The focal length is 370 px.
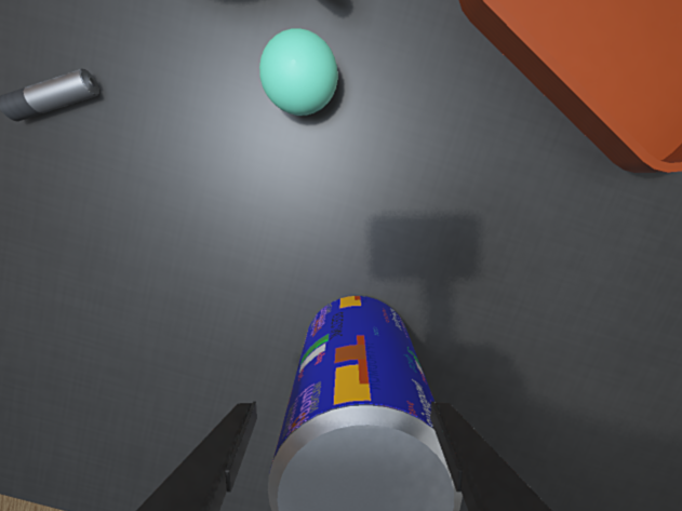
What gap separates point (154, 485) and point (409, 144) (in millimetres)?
295

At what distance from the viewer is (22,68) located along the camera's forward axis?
0.687ft

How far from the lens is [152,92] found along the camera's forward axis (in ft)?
0.69

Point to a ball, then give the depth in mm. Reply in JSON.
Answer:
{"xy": [298, 71], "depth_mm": 170}

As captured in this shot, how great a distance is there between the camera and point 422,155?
0.21 meters

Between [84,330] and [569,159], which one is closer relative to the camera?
[569,159]

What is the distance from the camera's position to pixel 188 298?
9.27 inches

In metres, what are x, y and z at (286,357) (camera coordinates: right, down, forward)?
(-0.036, 0.067, 0.242)

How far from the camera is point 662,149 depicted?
208mm

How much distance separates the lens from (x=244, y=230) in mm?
226

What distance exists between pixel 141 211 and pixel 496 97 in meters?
0.22

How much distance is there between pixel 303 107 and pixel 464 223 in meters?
0.12

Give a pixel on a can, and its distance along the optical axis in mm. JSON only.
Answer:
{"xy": [359, 422], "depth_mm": 114}

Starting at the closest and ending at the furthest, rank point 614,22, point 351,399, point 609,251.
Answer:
point 351,399
point 614,22
point 609,251

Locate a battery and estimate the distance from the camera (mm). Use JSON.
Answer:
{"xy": [49, 95], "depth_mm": 199}

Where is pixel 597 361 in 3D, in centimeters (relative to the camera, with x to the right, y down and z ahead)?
(16.8, 6.9, 23.9)

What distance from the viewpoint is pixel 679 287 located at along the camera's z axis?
22.8cm

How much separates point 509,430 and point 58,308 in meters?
0.31

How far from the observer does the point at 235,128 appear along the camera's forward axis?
214mm
